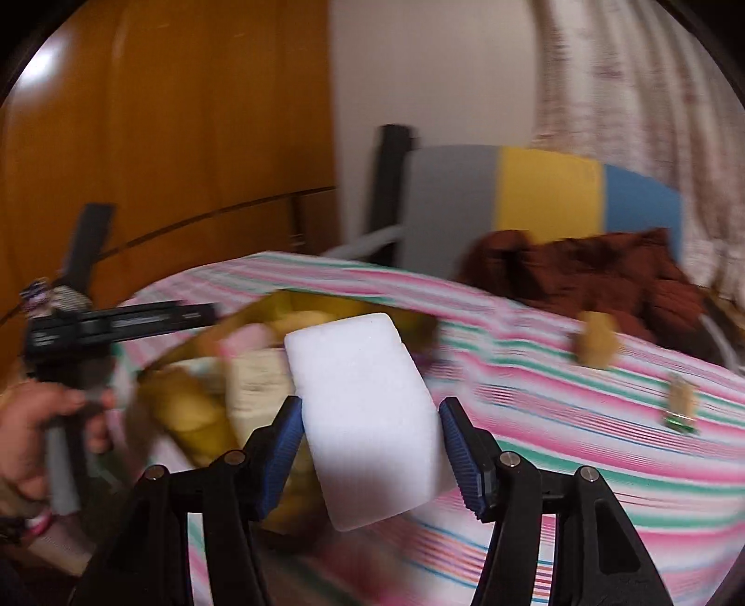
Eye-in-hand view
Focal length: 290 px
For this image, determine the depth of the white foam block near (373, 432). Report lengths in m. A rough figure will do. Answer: It's roughly 0.11 m from the lens.
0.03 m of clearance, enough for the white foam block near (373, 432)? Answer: no
